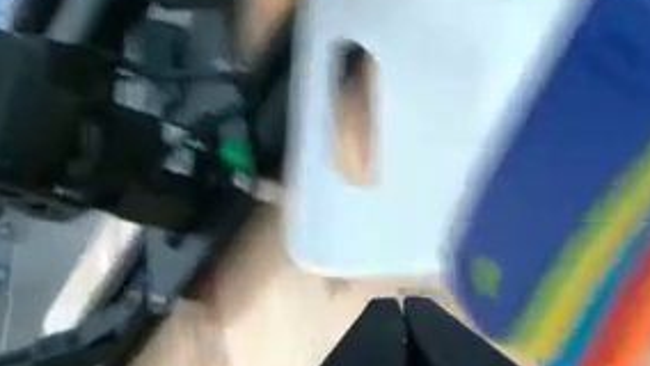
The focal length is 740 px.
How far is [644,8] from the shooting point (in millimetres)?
152

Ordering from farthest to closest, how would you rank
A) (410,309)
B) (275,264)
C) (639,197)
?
(275,264)
(639,197)
(410,309)

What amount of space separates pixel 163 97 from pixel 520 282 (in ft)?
1.271

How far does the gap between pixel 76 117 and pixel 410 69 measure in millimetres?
181

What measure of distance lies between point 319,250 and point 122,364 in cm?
23.5

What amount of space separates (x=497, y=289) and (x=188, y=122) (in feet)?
1.052

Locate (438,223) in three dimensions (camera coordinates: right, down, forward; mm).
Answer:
(46, 16, 301)

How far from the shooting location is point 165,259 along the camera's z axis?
46.2 centimetres

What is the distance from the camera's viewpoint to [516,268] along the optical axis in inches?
6.90

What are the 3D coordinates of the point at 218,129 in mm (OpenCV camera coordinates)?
(-63, -32, 442)

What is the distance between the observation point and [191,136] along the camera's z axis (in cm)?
45.1

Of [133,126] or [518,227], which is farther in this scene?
[133,126]

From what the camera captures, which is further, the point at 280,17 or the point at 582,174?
the point at 280,17

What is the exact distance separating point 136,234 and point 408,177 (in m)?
0.276

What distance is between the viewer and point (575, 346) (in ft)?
0.557

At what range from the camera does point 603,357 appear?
0.556 ft

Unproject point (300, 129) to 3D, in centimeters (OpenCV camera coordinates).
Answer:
(-1.3, -2.9, 40.1)

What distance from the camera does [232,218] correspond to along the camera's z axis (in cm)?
42.4

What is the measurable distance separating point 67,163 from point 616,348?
309 millimetres

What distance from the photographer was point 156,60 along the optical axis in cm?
53.1

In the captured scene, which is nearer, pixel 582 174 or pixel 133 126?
pixel 582 174

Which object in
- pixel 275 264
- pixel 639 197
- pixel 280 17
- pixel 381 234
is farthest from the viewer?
pixel 280 17

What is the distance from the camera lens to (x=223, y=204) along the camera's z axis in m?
0.426
